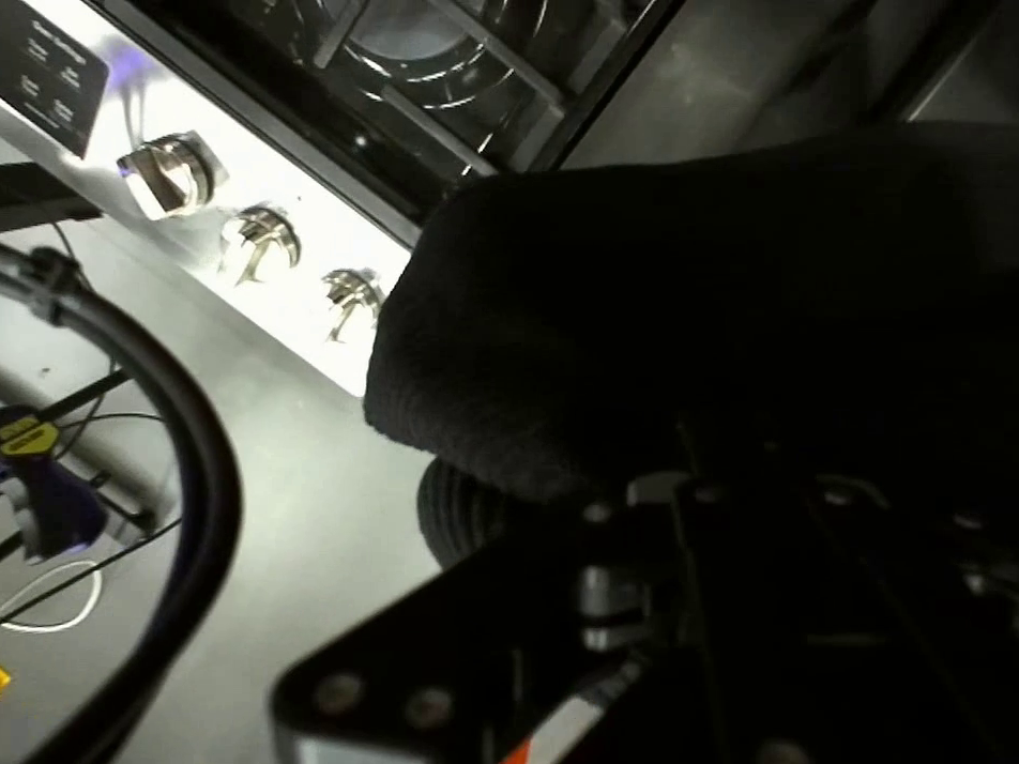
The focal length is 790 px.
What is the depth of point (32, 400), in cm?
166.4
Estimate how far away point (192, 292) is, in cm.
158.9
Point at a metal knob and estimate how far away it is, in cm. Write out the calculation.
Location: (167, 174)
Edge pixels: (133, 197), (202, 158)
Apparent size = sqrt((202 - 133)^2 + (197 - 158)^2) = 79 px
Actual size: about 4.9 cm
Depth = focal length * actual size / apparent size = 790 * 4.9 / 79 = 49.0 cm
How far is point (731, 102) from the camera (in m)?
0.528
